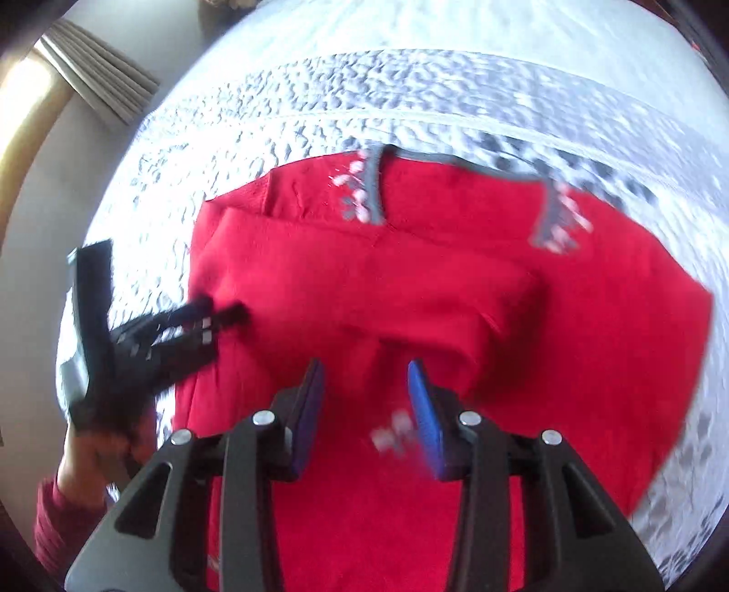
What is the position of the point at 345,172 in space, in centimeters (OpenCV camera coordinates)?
(-1.9, -11.3, 23.2)

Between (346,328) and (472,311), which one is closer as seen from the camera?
(472,311)

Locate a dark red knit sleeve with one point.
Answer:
(62, 528)

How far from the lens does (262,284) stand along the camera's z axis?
22.4 cm

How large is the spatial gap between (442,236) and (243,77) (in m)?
0.453

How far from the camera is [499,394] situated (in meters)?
0.160

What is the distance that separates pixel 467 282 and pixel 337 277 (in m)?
0.095

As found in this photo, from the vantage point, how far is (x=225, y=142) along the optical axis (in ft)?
0.963

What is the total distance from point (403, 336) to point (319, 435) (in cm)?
9.3

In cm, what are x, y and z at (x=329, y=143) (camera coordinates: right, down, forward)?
(-3.7, -15.8, 25.0)

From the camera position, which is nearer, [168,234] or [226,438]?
[226,438]

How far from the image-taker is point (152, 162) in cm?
34.9

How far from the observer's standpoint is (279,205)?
0.241 m

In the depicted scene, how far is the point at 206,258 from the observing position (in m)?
0.243

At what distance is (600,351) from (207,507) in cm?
23.0

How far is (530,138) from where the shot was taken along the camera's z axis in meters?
0.196

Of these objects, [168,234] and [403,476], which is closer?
[403,476]

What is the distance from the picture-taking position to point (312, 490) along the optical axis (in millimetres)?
170
